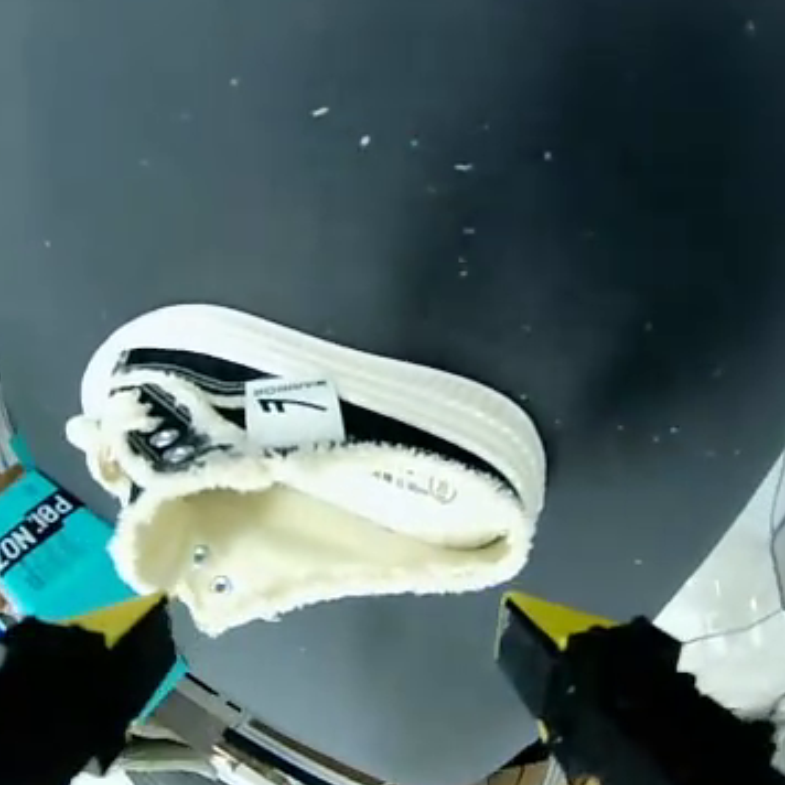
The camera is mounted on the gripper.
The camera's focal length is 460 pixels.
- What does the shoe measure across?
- 12.3cm.
